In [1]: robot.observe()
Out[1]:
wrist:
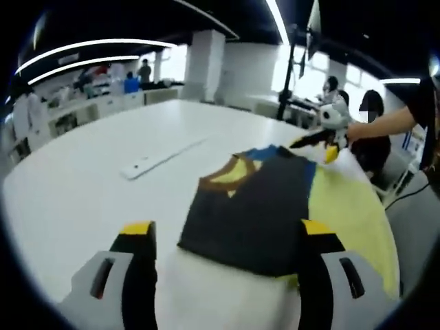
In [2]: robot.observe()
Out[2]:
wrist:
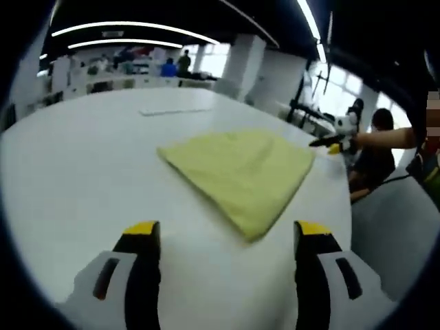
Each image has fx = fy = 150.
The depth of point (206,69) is 466.5 centimeters.
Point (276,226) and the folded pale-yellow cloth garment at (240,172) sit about 11.0 centimeters from each other.
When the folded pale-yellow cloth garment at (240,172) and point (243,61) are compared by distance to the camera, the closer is the folded pale-yellow cloth garment at (240,172).
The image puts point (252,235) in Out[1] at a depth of 16.0 centimeters.
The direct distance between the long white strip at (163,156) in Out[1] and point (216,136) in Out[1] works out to 17.9 centimeters.
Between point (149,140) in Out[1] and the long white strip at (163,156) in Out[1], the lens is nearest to the long white strip at (163,156) in Out[1].
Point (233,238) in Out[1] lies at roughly 15.2 centimeters from the camera.
